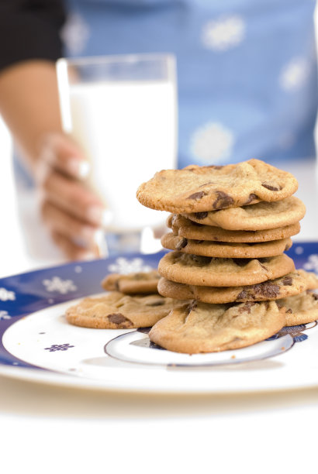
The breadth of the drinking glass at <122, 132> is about 7 centimeters.
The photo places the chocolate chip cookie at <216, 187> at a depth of 46 centimeters.
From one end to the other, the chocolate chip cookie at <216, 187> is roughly 7 centimeters.
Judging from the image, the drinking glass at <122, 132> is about 13 centimeters long.
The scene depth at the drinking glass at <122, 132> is 68 centimeters.
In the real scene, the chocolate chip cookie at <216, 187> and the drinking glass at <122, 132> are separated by 23 centimeters, point to point.
